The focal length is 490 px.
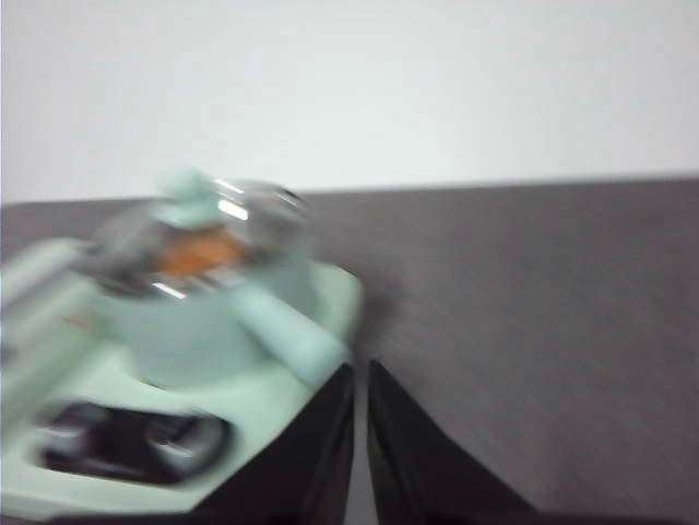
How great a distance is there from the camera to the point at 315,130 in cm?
73.5

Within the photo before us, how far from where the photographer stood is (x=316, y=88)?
2.302 ft

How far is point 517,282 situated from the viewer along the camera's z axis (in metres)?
0.484

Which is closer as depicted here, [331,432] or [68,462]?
[331,432]

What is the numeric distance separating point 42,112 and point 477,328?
81.7cm

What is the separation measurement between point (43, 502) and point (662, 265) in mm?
527

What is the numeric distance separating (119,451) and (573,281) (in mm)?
402

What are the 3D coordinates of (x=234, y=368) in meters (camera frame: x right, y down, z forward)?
(-0.084, 0.073, 0.336)

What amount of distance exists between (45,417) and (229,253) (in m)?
0.152

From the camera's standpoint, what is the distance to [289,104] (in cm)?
72.3

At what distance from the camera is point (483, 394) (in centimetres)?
37.0

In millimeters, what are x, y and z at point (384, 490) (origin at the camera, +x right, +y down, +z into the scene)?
(5, 45, 97)

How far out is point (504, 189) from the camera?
26.51 inches

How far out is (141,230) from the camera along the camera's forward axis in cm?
39.0

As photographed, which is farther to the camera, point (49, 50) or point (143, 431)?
point (49, 50)

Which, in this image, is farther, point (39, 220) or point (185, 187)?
point (39, 220)

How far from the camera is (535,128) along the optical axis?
2.159 ft
